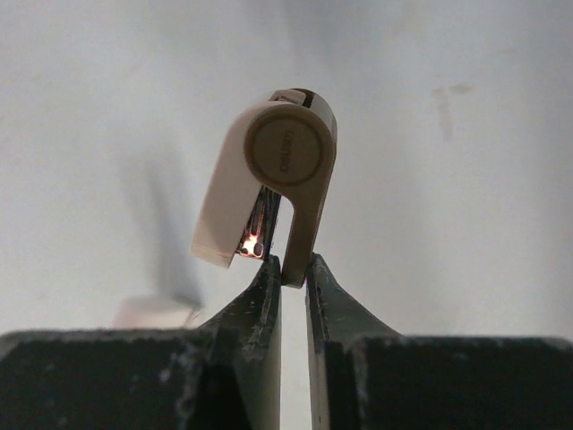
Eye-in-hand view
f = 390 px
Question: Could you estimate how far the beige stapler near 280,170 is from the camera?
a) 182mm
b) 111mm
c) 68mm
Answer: b

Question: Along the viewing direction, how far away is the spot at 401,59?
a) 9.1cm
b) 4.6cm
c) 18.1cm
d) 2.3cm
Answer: c

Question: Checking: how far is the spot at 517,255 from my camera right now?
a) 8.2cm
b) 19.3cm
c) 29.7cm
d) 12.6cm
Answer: b

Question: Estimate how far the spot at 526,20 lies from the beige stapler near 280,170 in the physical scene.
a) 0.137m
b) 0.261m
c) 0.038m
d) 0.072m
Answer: a

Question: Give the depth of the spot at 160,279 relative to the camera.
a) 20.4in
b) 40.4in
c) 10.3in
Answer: c

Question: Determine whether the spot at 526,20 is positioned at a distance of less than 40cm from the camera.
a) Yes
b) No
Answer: a

